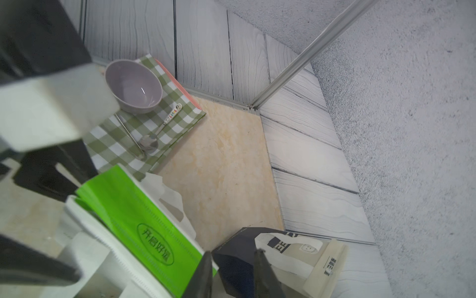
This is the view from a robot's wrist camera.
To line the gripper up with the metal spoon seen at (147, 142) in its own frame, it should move 21 cm to the left and 5 cm down.
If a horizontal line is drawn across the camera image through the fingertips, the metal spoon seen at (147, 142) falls above it.
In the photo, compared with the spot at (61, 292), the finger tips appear higher.
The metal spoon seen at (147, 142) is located 37 cm from the end effector's fingertips.
